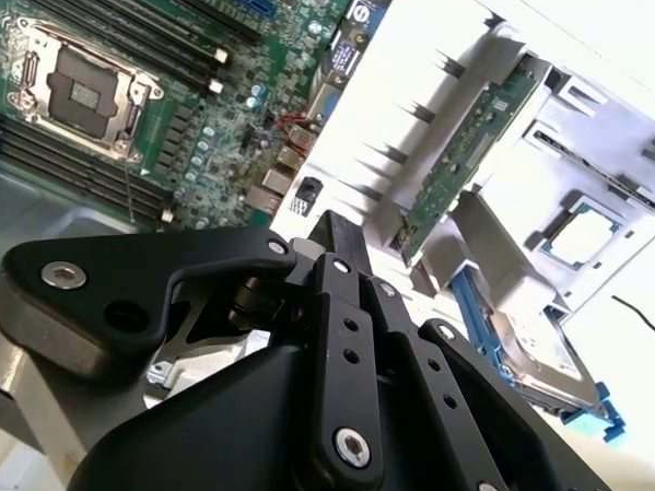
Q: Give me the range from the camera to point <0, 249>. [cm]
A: 28.5 centimetres
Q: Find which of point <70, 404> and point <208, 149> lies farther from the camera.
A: Point <208, 149>
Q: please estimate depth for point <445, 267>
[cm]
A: 39.0 centimetres
